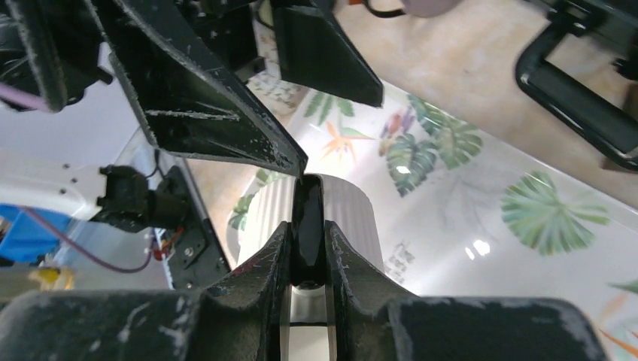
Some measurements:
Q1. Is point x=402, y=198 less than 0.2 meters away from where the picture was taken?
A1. No.

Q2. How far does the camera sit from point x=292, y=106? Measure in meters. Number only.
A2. 0.457

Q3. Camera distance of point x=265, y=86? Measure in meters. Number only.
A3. 0.415

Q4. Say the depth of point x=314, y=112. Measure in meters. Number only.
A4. 0.447

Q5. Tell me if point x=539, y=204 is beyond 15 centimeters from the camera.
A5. Yes.

